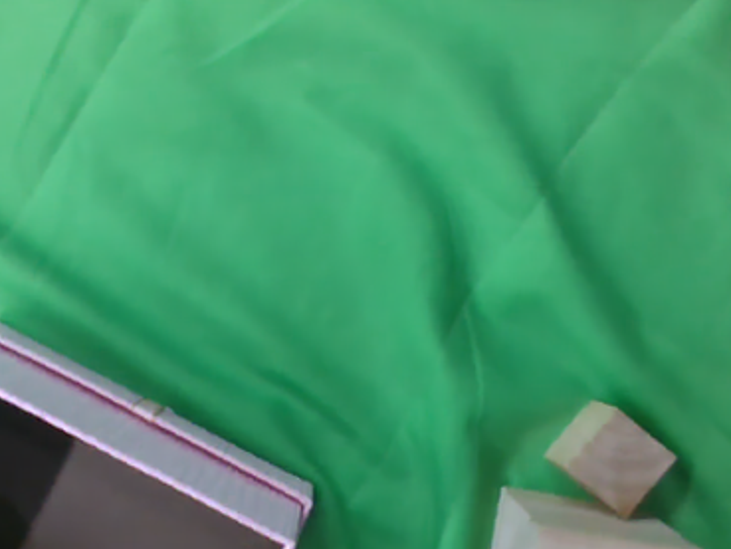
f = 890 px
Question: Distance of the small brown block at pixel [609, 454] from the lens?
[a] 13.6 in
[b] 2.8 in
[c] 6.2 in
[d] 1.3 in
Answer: [a]

